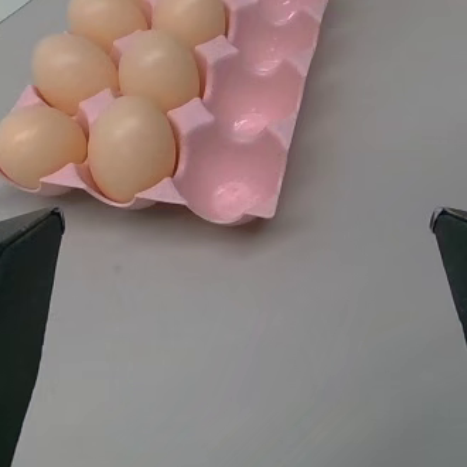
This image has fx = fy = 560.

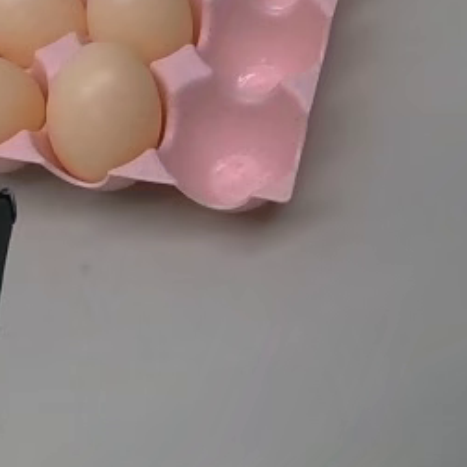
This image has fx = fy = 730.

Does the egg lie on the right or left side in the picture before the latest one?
left
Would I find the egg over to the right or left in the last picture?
left
